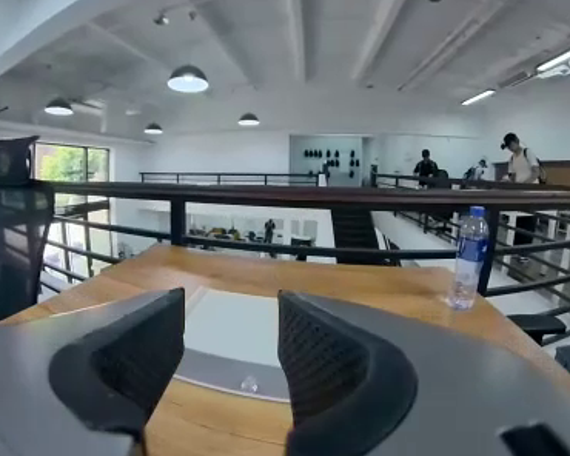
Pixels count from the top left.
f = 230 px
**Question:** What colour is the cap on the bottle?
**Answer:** Blue

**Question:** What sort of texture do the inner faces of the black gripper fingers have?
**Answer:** They have a fine, grid-like textured pattern.

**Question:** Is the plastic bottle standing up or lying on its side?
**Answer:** It is standing upright on the table.

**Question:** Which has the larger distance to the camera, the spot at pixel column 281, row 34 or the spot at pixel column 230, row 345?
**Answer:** The farther one is the spot at pixel column 281, row 34.

